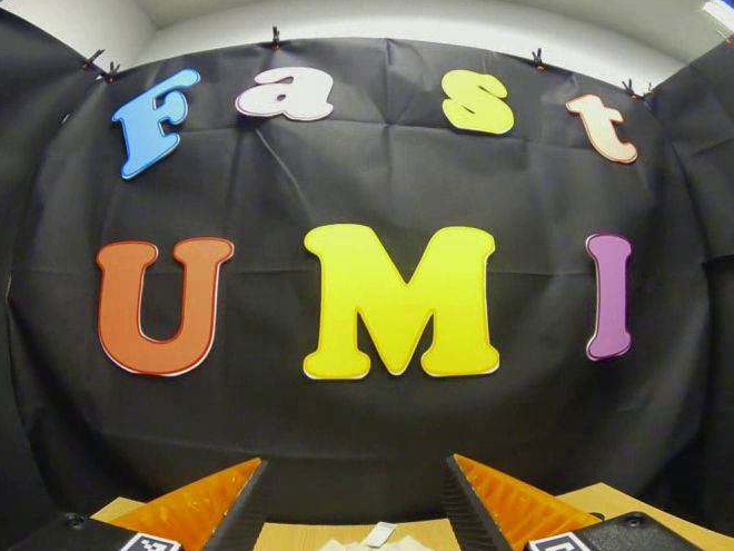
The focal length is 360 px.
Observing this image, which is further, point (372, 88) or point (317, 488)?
point (372, 88)

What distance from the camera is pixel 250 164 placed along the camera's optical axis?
652mm

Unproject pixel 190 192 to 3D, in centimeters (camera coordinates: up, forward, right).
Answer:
(19.7, 63.2, -34.8)

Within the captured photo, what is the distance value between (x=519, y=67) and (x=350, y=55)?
0.47m

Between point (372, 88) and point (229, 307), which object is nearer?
point (229, 307)

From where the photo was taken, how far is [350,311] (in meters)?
0.57

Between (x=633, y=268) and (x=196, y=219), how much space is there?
91.7 centimetres

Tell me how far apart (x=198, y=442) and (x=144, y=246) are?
42.8cm

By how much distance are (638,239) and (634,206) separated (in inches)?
3.74

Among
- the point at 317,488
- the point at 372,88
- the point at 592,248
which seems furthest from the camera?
the point at 372,88

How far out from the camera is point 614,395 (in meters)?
0.58

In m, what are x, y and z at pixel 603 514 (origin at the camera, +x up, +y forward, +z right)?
(-0.486, 0.403, 0.449)

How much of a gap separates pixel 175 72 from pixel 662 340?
4.684 feet

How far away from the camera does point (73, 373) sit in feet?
1.65

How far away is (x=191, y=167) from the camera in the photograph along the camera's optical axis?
64.3 centimetres

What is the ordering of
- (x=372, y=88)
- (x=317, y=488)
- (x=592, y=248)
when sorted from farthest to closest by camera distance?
(x=372, y=88) → (x=592, y=248) → (x=317, y=488)

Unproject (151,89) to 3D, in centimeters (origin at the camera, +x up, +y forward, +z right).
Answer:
(57.0, 67.8, -54.8)

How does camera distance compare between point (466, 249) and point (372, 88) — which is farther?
point (372, 88)

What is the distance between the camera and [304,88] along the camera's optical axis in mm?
713

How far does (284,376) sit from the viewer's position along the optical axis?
54.8cm

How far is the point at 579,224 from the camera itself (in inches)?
24.95

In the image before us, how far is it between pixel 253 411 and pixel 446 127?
0.74m

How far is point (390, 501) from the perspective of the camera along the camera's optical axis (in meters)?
0.51
